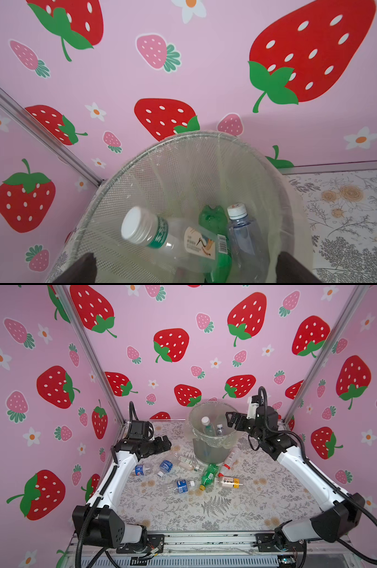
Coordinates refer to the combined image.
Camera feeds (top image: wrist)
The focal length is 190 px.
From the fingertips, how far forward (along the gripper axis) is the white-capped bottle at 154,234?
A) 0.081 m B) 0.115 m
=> B
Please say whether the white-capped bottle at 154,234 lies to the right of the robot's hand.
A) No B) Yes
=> A
